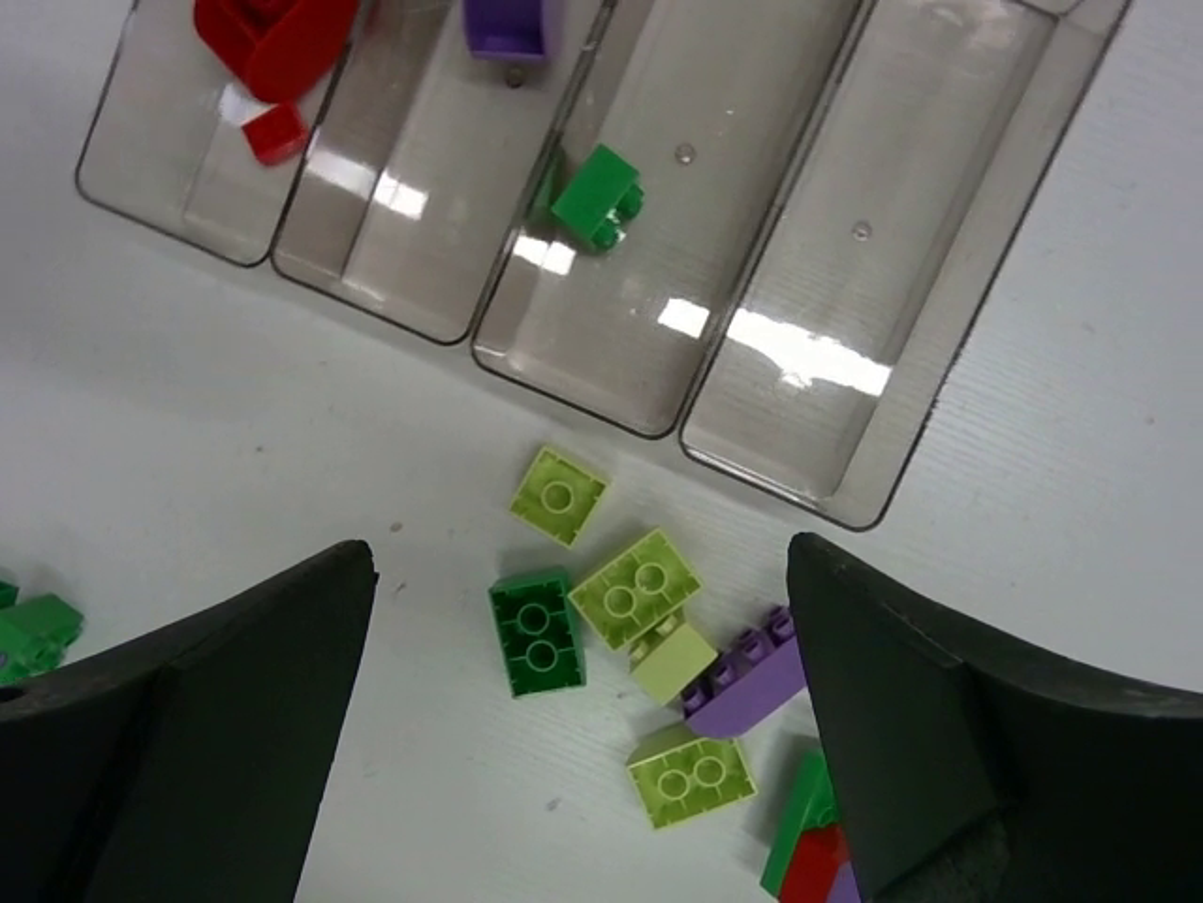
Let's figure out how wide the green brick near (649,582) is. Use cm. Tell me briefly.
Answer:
The real-world width of the green brick near (649,582) is close to 3.1 centimeters.
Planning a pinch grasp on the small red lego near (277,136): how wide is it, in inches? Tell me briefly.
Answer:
The small red lego near (277,136) measures 1.0 inches across.
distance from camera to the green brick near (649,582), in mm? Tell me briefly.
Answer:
From where the picture was taken, the green brick near (649,582) is about 307 millimeters away.
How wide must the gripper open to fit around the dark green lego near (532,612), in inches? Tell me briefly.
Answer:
The dark green lego near (532,612) measures 1.3 inches across.
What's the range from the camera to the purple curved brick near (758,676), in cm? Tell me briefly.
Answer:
The range from the camera to the purple curved brick near (758,676) is 29.3 centimeters.
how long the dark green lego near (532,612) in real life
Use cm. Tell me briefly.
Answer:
The actual length of the dark green lego near (532,612) is close to 4.9 centimeters.
